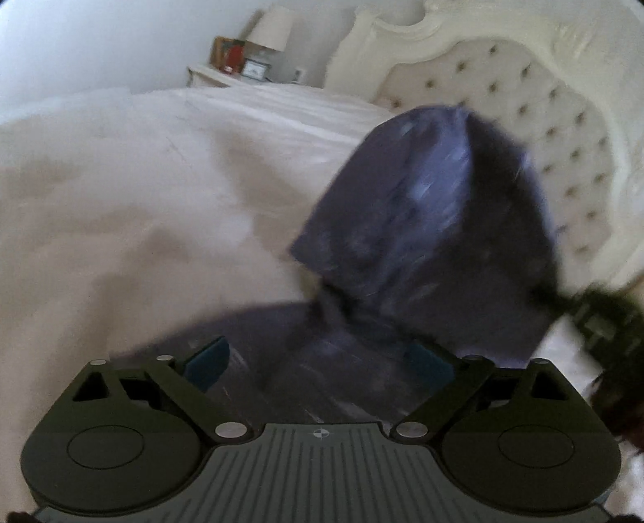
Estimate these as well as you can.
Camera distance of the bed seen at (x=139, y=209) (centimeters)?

27.0

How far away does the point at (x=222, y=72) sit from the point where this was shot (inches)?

45.4

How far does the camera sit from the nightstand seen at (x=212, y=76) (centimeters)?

110.8

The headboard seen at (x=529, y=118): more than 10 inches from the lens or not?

yes

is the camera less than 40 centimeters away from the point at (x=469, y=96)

no

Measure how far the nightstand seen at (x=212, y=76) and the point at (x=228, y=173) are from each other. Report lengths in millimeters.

1059

